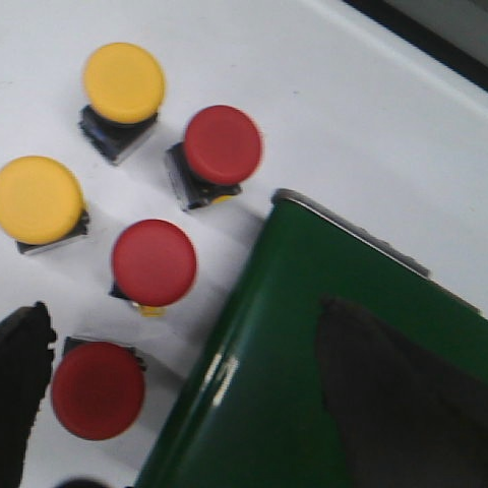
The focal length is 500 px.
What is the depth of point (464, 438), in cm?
6.6
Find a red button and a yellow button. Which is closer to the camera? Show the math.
Red button: pixel (98, 383), depth ≈ 20.4 cm
Yellow button: pixel (123, 75), depth ≈ 22.9 cm
Depths: 20.4 < 22.9
Closer to the camera: red button
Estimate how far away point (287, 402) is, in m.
0.223
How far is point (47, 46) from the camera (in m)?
0.302
